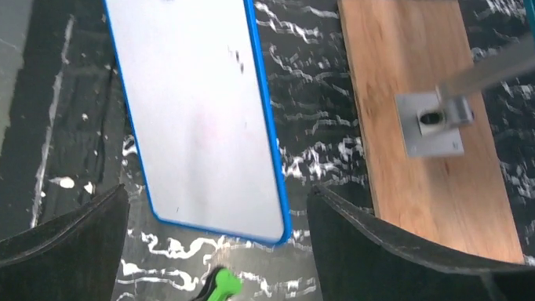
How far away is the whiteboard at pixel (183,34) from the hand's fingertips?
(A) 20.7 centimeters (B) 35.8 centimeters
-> A
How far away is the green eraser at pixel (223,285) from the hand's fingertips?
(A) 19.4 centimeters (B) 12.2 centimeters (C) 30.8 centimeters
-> C
